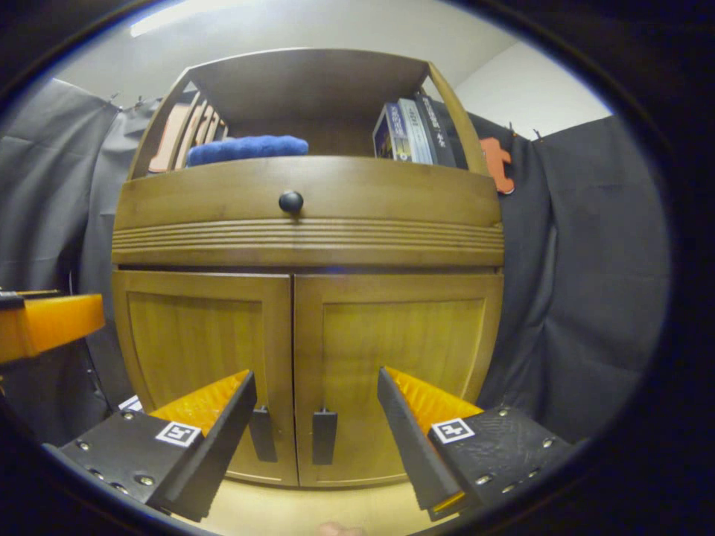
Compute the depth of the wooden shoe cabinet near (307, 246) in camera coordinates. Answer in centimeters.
Around 23.3 cm
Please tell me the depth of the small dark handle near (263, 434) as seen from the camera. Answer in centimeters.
Around 20.7 cm
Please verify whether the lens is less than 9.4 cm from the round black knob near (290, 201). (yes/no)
No
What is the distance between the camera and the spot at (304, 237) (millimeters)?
Around 234 mm
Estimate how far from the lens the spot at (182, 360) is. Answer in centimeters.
Around 20.7 cm
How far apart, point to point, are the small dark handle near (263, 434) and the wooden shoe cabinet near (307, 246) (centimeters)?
Around 26.4 cm
